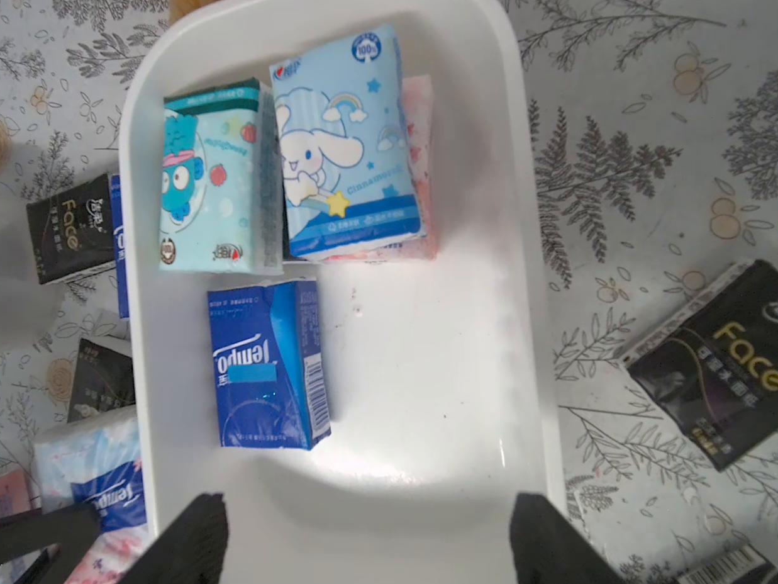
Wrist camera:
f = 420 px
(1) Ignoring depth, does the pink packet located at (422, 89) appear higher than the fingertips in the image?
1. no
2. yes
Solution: 2
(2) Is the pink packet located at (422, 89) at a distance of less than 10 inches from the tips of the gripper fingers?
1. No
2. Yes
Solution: 2
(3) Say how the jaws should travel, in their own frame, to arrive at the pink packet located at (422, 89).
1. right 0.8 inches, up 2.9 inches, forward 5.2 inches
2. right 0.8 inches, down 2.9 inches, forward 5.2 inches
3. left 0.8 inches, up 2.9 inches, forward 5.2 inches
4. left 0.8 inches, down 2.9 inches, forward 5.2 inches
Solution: 1
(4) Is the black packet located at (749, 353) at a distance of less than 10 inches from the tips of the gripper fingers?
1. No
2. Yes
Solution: 2
